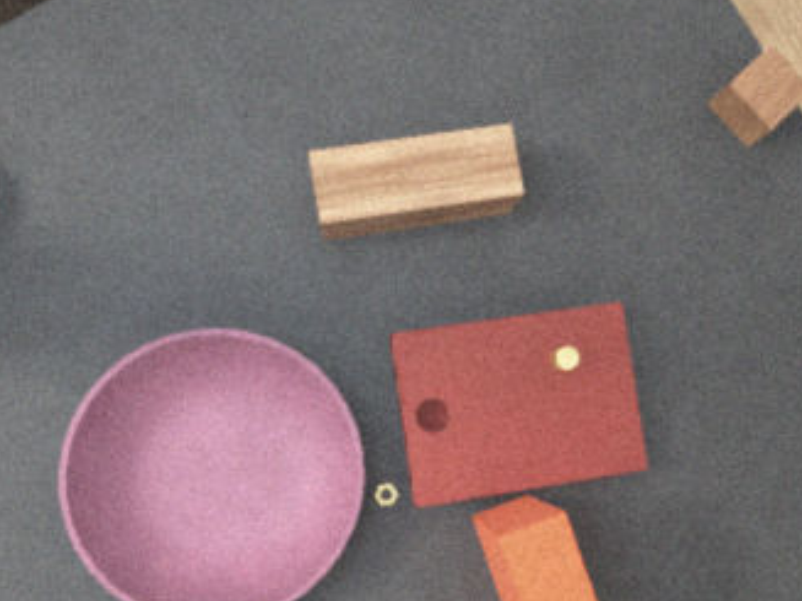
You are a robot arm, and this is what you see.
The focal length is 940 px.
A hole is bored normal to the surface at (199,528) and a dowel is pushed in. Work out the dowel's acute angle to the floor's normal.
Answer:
Roughly 0°
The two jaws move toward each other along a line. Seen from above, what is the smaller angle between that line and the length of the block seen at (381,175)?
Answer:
Roughly 9°
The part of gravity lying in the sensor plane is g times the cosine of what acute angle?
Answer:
Roughly 82°
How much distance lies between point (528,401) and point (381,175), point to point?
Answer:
Roughly 13.1 cm
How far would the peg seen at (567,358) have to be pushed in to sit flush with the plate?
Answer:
Roughly 1.4 cm
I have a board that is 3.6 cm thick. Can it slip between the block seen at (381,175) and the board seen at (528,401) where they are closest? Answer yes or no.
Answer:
Yes
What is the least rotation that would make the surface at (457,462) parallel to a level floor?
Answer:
Roughly 0°
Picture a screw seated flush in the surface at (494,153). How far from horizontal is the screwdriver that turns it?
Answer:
Roughly 90°
